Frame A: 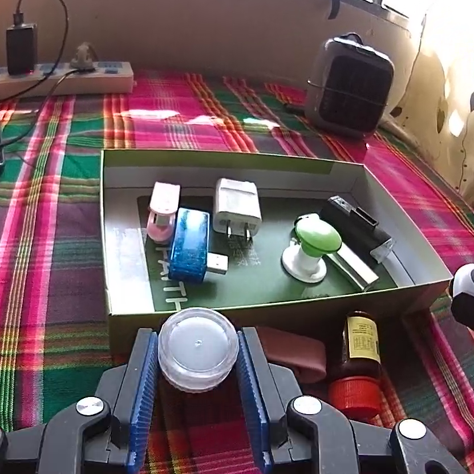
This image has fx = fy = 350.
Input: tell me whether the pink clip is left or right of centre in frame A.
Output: left
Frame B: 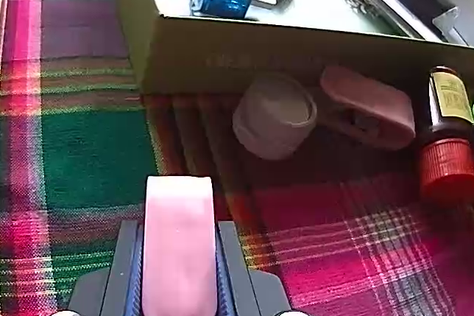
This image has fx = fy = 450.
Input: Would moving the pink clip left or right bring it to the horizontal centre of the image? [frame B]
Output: left
